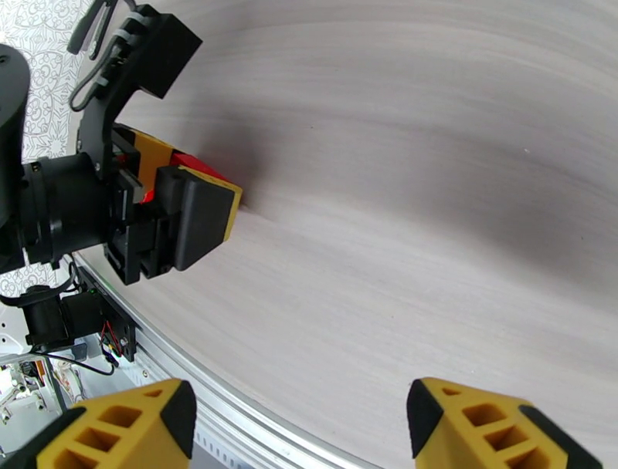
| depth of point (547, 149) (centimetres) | 12.9 |
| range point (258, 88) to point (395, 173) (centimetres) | 12.0 |
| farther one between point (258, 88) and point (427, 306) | point (258, 88) |
